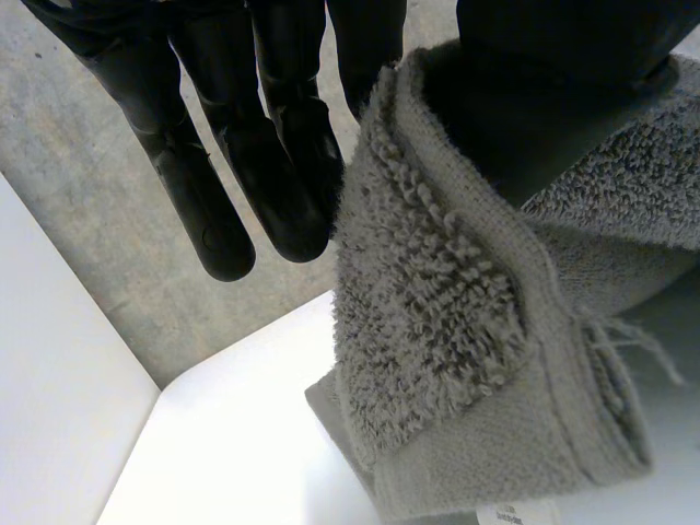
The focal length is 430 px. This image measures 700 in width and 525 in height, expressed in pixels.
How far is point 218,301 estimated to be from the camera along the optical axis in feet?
2.166

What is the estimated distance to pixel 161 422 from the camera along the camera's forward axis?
53.7 centimetres

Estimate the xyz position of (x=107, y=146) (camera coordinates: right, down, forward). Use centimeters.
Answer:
(-33.6, -16.6, 58.9)

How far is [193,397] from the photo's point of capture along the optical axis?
557 mm

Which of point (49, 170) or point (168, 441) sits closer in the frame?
point (168, 441)

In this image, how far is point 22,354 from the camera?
0.436 meters

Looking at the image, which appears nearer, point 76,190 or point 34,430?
point 34,430

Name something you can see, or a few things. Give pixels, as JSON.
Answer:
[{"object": "towel", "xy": [459, 328]}]

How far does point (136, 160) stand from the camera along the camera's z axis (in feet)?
1.965

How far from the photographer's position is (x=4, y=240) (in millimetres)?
503

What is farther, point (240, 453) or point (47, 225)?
point (47, 225)

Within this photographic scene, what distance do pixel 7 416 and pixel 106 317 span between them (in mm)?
261

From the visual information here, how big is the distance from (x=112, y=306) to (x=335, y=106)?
0.443m

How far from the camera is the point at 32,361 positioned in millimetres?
443

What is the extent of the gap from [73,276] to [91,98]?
24.5 cm

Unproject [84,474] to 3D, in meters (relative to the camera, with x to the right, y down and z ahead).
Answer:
(-0.264, 0.206, 0.422)

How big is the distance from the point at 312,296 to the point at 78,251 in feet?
1.129

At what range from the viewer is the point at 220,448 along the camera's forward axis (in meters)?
0.404
